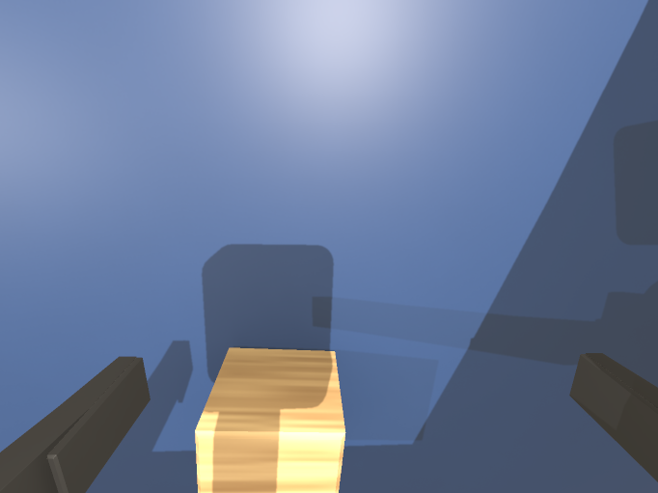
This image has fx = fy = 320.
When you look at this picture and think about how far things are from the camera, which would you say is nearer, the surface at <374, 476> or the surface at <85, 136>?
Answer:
The surface at <85, 136>.
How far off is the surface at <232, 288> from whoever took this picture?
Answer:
12.0 centimetres.
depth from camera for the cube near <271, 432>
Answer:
8.9 centimetres.
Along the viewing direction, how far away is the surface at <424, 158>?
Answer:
11.0 centimetres.
